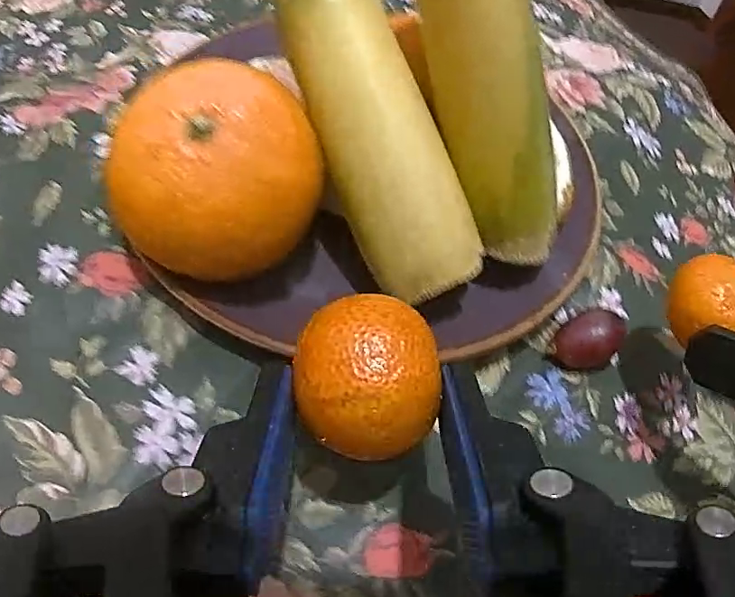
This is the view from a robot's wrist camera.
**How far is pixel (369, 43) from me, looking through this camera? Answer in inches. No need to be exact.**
I'd estimate 6 in.

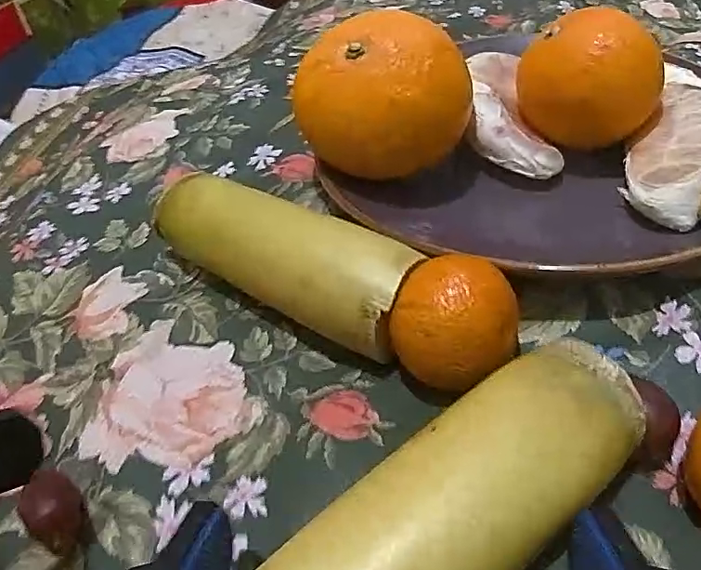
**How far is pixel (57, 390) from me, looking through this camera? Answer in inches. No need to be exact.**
I'd estimate 7 in.

